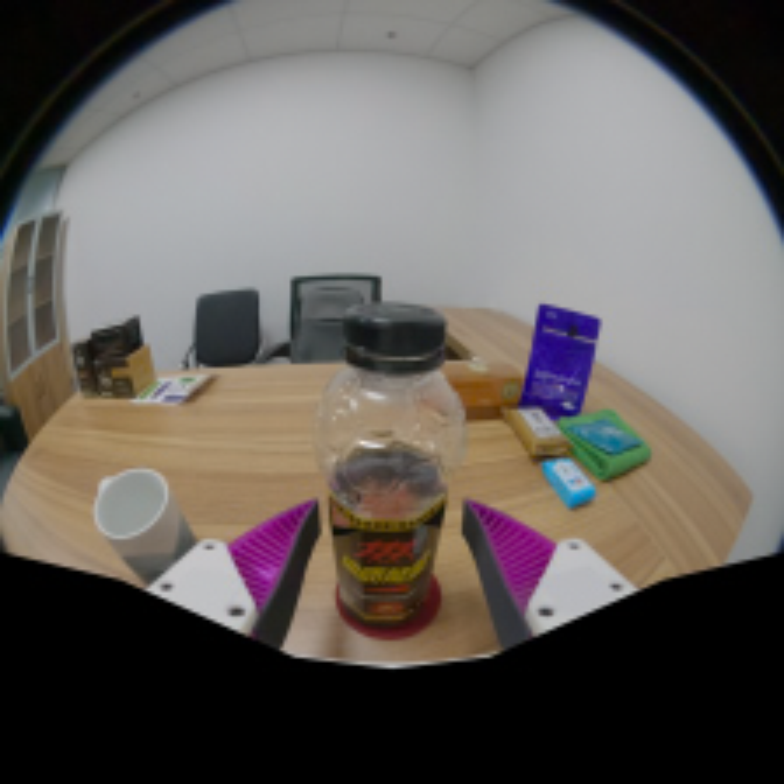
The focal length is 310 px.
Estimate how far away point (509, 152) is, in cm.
111.5
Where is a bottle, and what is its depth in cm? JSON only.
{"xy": [390, 428], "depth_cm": 10.6}
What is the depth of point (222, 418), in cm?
45.9
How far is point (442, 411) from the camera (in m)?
0.11
